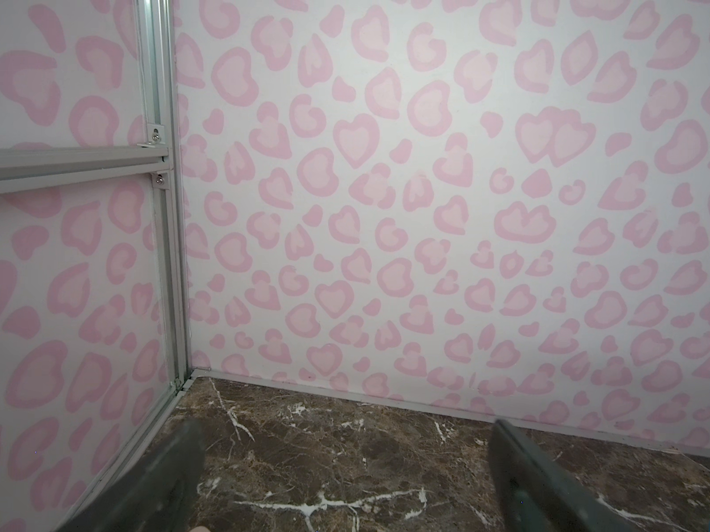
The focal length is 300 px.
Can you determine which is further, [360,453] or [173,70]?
[360,453]

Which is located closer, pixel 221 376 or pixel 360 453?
pixel 360 453

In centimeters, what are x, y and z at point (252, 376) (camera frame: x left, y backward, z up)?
(21.7, -61.9, -21.8)

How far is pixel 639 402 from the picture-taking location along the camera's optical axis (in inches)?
24.81

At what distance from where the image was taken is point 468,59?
0.443 m

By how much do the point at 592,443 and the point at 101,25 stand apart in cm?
99.9

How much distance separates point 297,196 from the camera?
50.3 cm

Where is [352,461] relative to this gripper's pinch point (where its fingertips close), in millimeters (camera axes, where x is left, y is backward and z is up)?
(0, -387, -245)

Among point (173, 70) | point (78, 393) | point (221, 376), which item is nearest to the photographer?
point (78, 393)

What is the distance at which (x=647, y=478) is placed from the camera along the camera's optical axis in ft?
1.808

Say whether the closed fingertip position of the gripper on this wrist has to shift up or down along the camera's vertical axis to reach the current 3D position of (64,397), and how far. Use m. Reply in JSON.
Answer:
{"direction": "down", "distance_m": 0.106}

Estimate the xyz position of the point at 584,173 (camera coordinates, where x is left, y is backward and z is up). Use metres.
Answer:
(-0.365, -0.492, 0.138)

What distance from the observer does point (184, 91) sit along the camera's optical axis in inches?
17.64

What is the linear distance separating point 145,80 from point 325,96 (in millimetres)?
256

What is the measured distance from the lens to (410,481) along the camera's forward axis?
46.9cm

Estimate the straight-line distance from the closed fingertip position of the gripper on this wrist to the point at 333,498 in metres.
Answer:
0.425

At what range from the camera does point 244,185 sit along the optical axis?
49.6 cm

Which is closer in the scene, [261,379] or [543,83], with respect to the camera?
[543,83]

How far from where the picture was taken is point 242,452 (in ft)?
1.518

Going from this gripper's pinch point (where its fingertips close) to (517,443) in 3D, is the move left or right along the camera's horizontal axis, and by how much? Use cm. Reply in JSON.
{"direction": "right", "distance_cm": 4.8}

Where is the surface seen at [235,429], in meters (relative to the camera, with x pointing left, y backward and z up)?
(0.203, -0.495, -0.258)

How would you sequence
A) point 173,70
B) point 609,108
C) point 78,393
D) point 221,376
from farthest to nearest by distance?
1. point 221,376
2. point 609,108
3. point 173,70
4. point 78,393

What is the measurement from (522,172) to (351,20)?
33.8 cm

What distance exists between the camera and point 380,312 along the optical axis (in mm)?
574

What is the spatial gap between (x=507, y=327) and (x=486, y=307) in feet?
0.197

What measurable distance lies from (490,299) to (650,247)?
0.268 metres

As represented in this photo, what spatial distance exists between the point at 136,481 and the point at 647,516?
73.5 centimetres
